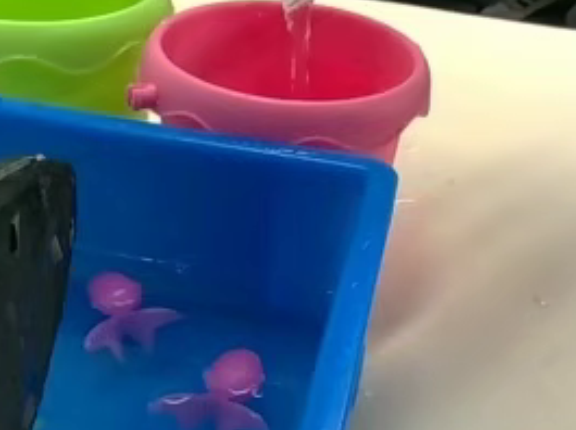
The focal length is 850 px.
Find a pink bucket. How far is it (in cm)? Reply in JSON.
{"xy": [216, 64], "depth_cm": 37.0}
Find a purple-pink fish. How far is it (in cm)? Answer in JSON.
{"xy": [114, 296], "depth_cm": 31.1}
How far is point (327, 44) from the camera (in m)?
0.38
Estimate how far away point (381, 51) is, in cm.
36.2
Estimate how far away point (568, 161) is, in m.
0.47
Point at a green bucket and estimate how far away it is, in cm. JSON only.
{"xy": [38, 38], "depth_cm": 33.0}
